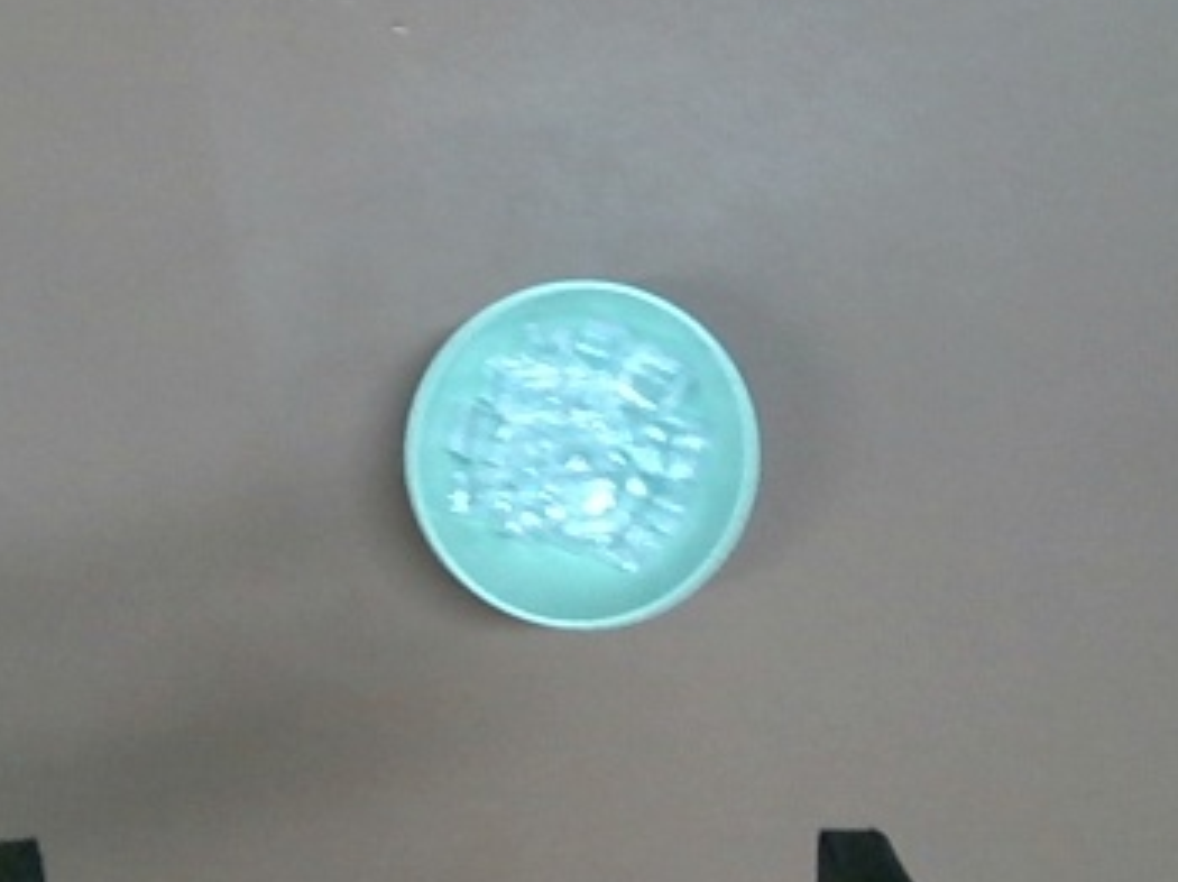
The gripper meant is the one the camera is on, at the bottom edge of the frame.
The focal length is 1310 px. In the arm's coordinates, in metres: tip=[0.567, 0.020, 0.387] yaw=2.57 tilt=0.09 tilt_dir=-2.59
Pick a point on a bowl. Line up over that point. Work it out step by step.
Bowl: pixel (449, 526)
Spot straight below the gripper: (450, 498)
Error right in the image: about -0.001 m
Error up in the image: about -0.011 m
Image right, in the arm's axes = (cos(yaw), sin(yaw)) = (cos(2.57), sin(2.57)) = (-0.841, 0.541)
Image up, in the arm's axes = (-sin(yaw), cos(yaw)) = (-0.541, -0.841)
Move = error right * image right + error up * image up = -0.001 * (-0.841, 0.541) + (-0.011) * (-0.541, -0.841) = (0.007, 0.009) m
New position = tip + move = (0.567, 0.020) + (0.007, 0.009) = (0.574, 0.029) m
Length of the move = sqrt(0.007^2 + 0.009^2) = 0.011 m
Already lined up (within 0.02 m)? 0.011 < 0.02, so yes
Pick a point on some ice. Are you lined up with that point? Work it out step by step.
Ice: pixel (583, 439)
Spot straight below the gripper: (450, 498)
Error right in the image: about 0.055 m
Error up in the image: about 0.022 m
Image right, in the arm's axes = (cos(yaw), sin(yaw)) = (cos(2.57), sin(2.57)) = (-0.841, 0.541)
Image up, in the arm's axes = (-sin(yaw), cos(yaw)) = (-0.541, -0.841)
Move = error right * image right + error up * image up = 0.055 * (-0.841, 0.541) + 0.022 * (-0.541, -0.841) = (-0.058, 0.011) m
New position = tip + move = (0.567, 0.020) + (-0.058, 0.011) = (0.509, 0.031) m
Length of the move = sqrt((-0.058)^2 + 0.011^2) = 0.059 m
Lined up (within 0.02 m)? 0.059 >= 0.02, so no
